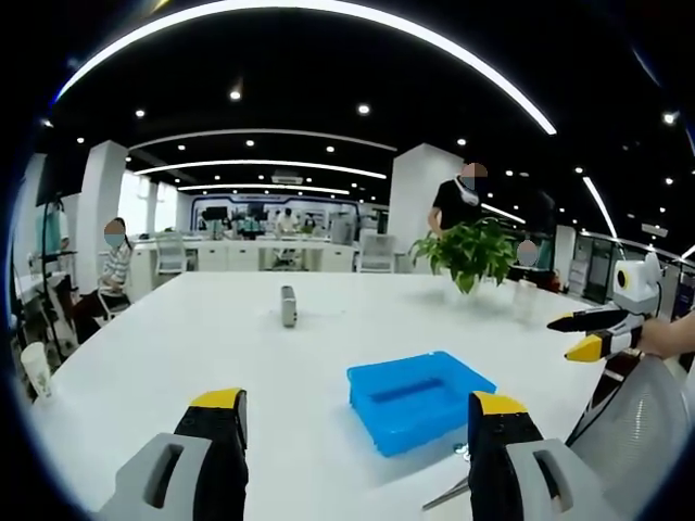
> For point column 495, row 274 and point column 286, row 350, whose distance to the camera is larger?
Point column 495, row 274.
> Which is further off, the blue container at column 418, row 396 or point column 273, row 456?
The blue container at column 418, row 396.
> Please give distance of the blue container at column 418, row 396 from point column 495, row 274. Roughly is fine.
Around 58 cm.
> i need the depth for point column 332, row 141
Roughly is fine.
Around 359 cm.
> For this image, is the camera closer to point column 380, row 168 or not, when compared with point column 404, row 474? Reply YES or NO.
NO.
